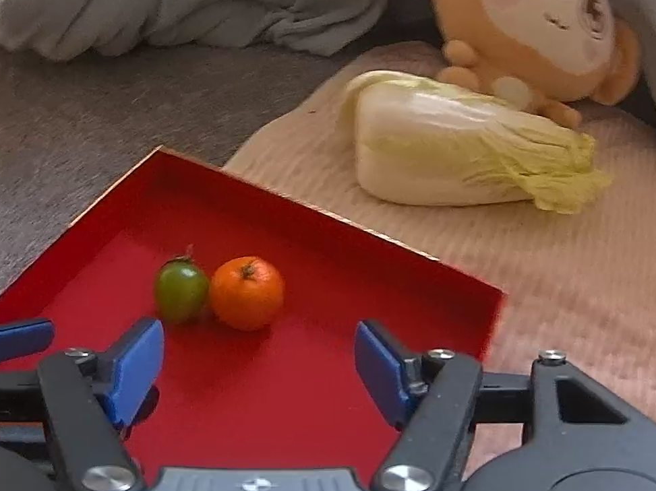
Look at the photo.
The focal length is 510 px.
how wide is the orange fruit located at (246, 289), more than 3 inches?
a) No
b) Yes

a

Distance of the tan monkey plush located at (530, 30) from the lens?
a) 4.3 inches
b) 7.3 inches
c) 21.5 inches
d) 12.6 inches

d

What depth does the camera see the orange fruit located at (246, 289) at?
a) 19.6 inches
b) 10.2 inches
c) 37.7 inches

b

